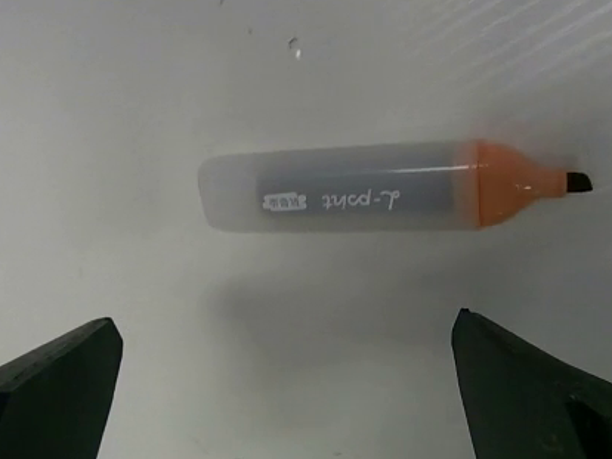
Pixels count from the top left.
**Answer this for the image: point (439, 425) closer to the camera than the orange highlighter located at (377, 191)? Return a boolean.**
false

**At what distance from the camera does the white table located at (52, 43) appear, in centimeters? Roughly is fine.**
18 centimeters

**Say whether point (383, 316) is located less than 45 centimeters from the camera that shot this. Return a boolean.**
true

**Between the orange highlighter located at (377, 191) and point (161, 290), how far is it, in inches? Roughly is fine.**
3 inches

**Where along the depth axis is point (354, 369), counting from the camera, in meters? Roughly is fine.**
0.19 meters

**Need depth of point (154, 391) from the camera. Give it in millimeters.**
227 millimeters

